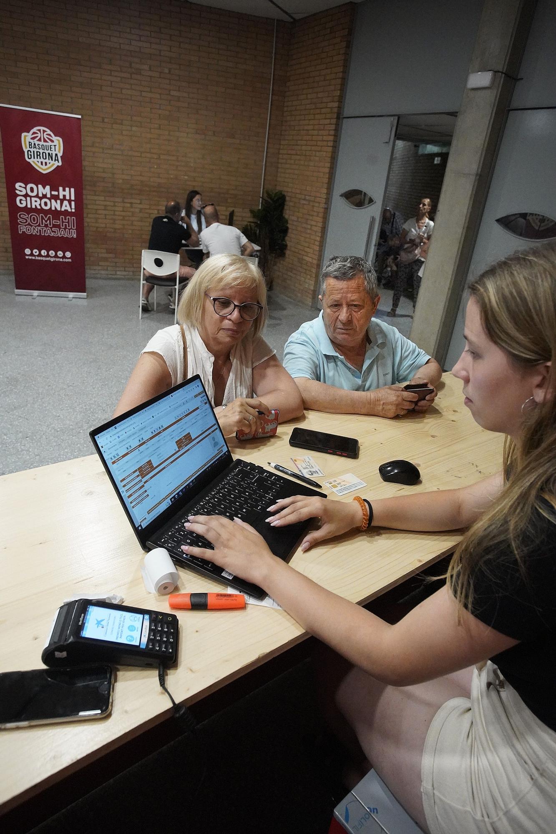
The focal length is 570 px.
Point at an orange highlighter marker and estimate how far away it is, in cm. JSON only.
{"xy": [206, 601], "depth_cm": 79.6}
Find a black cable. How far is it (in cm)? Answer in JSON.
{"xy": [187, 726], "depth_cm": 68.8}
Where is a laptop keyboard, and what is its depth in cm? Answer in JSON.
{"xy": [227, 503], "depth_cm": 98.5}
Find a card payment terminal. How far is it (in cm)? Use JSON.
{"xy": [110, 634], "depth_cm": 70.8}
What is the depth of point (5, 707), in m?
0.64
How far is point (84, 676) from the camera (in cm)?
69.2
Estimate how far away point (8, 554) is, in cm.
84.7
